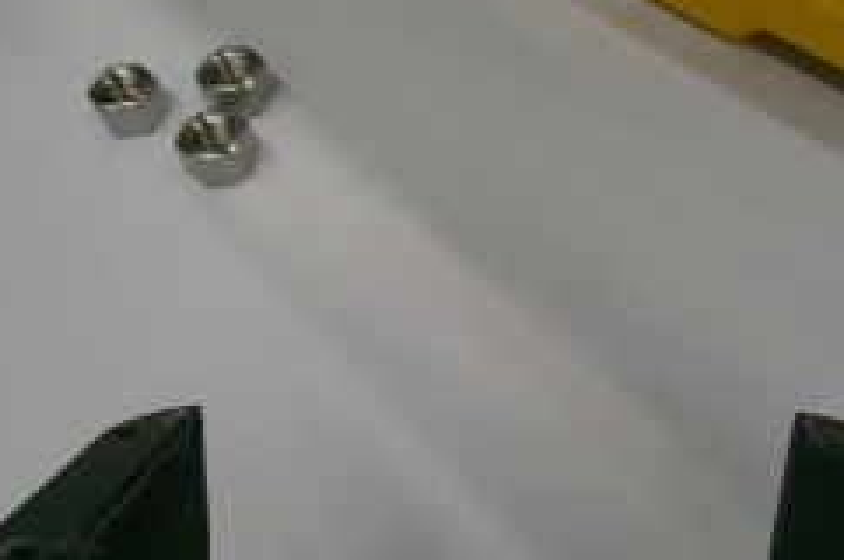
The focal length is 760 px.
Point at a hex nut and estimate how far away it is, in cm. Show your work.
Pixel: (218, 138)
Edge pixels: (188, 163), (250, 131)
Span in the image = sqrt((250 - 188)^2 + (163 - 131)^2) = 70 px
True span: about 2.1 cm
Depth = focal length * true span / span in the image = 760 * 2.1 / 70 = 22.8 cm
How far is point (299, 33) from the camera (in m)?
0.268
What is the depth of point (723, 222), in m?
0.206
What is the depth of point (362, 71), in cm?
25.4
